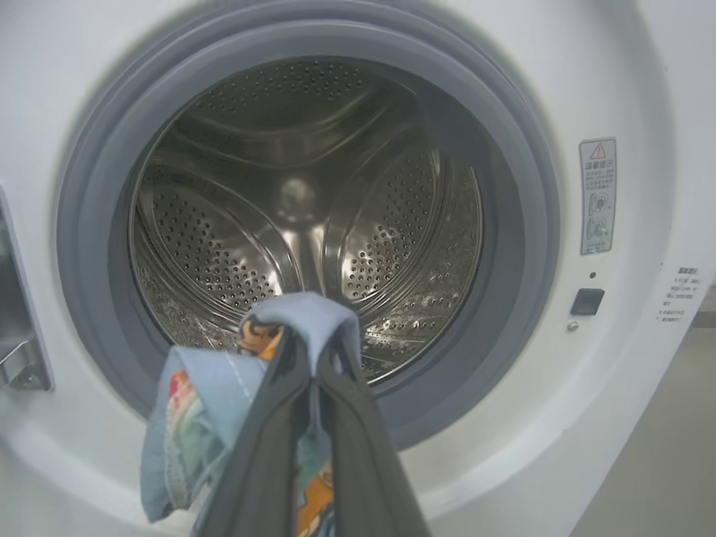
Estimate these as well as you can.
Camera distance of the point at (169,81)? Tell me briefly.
Close to 18.3 centimetres.

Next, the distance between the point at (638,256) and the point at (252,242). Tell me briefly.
Approximately 46.7 centimetres.

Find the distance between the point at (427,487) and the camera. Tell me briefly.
Depth: 33.7 centimetres.

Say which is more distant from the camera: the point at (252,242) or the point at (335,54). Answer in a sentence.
The point at (252,242) is further.

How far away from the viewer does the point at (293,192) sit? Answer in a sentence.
The point at (293,192) sits about 54.5 centimetres away.

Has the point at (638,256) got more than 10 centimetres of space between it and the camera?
yes

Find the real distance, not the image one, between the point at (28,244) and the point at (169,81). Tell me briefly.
About 12.5 centimetres.

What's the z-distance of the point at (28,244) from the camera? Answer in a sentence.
It's 19.3 centimetres away.

